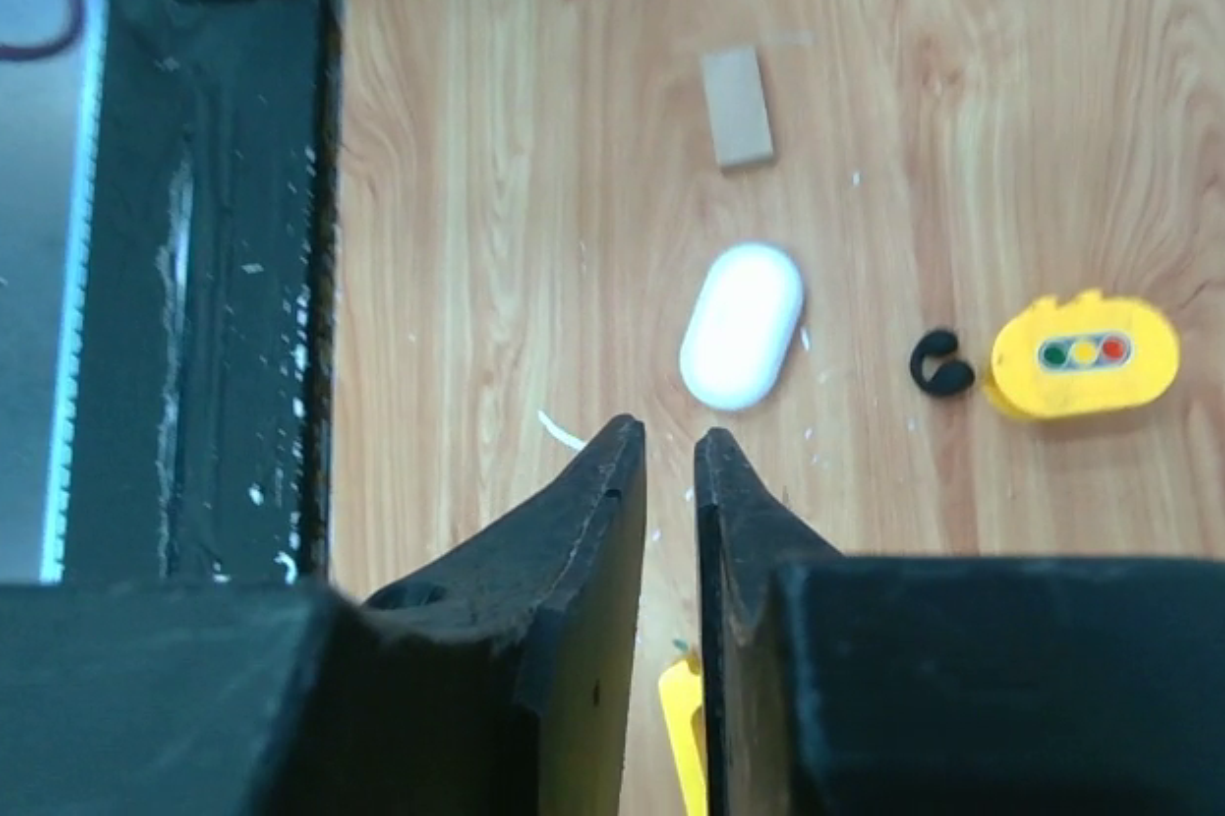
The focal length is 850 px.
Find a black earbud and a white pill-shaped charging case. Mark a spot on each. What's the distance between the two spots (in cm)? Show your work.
Black earbud: at (950, 382), depth ≈ 32.5 cm
White pill-shaped charging case: at (748, 309), depth ≈ 32.6 cm
Offset across the image ≈ 8.3 cm
Depth offset = 32.6 − 32.5 = 0.1 cm
Straight-line distance = √(offset across the image² + depth offset²) = √(8.3² + 0.1²) = 8.3 cm
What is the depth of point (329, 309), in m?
0.39
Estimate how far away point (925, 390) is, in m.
0.33
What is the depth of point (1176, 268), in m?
0.33
